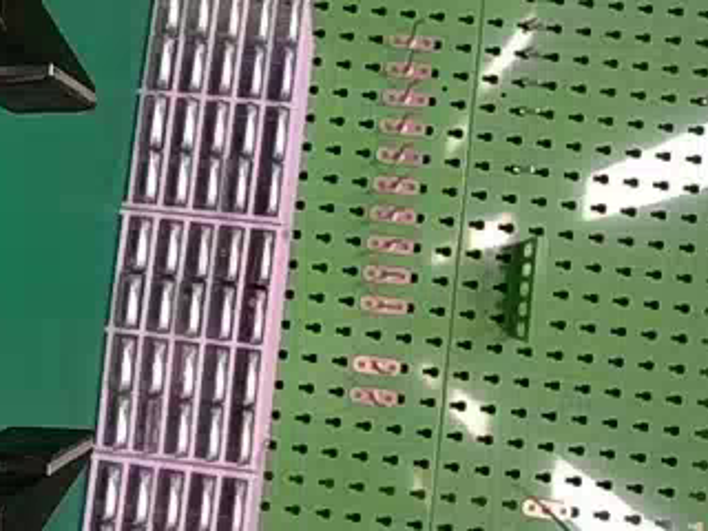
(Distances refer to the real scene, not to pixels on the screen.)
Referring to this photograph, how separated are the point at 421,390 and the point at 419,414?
4.0 cm

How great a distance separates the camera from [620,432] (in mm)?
796

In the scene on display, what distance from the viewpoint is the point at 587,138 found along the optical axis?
825mm

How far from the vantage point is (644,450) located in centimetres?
79.5

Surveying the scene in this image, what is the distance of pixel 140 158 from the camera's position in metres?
0.632

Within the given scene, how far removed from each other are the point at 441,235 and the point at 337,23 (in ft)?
1.326

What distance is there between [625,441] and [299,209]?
2.130ft

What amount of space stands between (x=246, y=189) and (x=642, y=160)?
0.656 meters

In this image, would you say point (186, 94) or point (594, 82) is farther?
point (594, 82)

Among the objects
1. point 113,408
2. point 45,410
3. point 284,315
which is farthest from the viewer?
point 284,315

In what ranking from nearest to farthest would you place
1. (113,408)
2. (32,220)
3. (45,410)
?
1. (32,220)
2. (45,410)
3. (113,408)

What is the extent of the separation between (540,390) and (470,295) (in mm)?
191

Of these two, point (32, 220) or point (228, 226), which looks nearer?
point (32, 220)

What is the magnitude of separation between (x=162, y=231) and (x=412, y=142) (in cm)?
43.0

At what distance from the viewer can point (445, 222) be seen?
0.815 metres

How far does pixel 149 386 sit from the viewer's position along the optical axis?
618mm

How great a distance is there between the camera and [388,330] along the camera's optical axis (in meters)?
0.789

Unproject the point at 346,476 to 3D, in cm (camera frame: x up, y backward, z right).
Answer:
(-34.4, -77.2, -1.4)

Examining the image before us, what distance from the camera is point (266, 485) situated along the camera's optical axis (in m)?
0.767

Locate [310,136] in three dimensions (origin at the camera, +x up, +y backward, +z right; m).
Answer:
(0.218, -0.805, -0.074)

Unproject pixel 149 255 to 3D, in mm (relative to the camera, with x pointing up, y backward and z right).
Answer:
(13, -623, -276)

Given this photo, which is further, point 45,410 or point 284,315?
point 284,315

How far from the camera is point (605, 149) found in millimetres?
831
